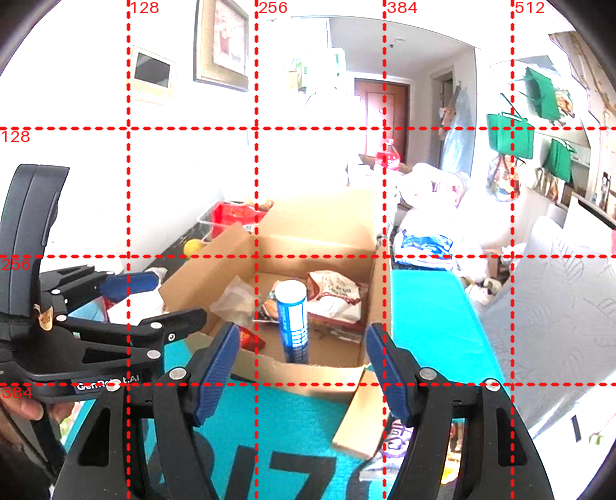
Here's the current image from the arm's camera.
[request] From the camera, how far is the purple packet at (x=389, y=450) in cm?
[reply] From the viewpoint of this photo, the purple packet at (x=389, y=450) is 16.4cm away.
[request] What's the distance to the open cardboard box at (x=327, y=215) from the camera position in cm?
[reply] The open cardboard box at (x=327, y=215) sits 47.1cm from the camera.
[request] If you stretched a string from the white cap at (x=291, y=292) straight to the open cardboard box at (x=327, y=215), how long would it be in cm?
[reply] Measured in 3D, the distance from the white cap at (x=291, y=292) to the open cardboard box at (x=327, y=215) is 29.4cm.
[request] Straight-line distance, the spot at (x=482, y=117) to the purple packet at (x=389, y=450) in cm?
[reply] The Euclidean distance from the spot at (x=482, y=117) to the purple packet at (x=389, y=450) measures 208.3cm.
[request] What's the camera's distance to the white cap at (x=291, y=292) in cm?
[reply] From the viewpoint of this photo, the white cap at (x=291, y=292) is 21.0cm away.
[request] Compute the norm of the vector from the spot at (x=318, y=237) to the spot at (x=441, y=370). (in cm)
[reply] The actual distance between the spot at (x=318, y=237) and the spot at (x=441, y=370) is close to 30.2cm.
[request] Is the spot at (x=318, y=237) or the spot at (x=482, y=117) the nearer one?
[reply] Of the spot at (x=318, y=237) and the spot at (x=482, y=117), the one in front from the camera's view is the spot at (x=318, y=237).
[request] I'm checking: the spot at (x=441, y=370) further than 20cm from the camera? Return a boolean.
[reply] true
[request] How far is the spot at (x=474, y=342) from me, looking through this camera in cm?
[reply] The camera is separated from the spot at (x=474, y=342) by 30.2cm.
